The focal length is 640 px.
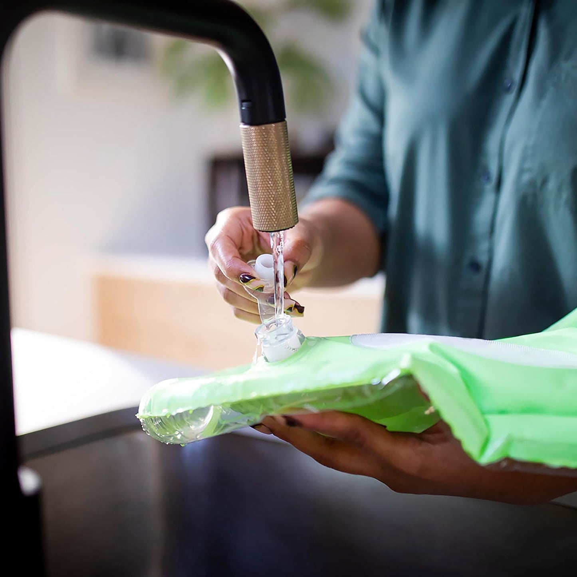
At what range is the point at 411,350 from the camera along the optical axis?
266mm

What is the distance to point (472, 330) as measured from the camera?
0.66 metres

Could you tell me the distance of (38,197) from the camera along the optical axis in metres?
1.86

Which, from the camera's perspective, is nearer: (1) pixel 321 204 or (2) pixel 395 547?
(2) pixel 395 547

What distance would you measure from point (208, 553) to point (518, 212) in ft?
1.32

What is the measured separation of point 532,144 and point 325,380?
1.34 feet

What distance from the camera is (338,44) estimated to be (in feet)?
7.01

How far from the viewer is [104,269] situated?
197 centimetres

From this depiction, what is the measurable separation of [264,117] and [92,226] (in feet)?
6.15

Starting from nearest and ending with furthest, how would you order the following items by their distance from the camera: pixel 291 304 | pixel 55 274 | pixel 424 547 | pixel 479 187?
1. pixel 291 304
2. pixel 424 547
3. pixel 479 187
4. pixel 55 274

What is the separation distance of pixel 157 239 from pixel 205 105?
0.51m

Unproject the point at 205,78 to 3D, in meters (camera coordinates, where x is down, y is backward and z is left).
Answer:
(-0.69, -2.08, 0.27)

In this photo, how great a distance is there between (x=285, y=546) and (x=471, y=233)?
1.17 feet

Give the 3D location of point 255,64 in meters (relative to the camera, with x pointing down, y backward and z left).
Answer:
(-0.09, -0.27, 0.01)

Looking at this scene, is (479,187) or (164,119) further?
(164,119)

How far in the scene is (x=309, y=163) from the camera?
2.02 metres

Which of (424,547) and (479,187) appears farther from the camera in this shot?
(479,187)

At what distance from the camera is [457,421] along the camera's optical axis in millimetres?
229

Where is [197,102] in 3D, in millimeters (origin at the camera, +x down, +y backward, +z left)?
(-657, -2258, 322)

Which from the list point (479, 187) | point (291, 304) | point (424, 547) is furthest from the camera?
point (479, 187)

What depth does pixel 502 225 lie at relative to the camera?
0.62m

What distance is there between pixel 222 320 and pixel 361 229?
1.05 meters

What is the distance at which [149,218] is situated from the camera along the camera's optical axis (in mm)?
2242
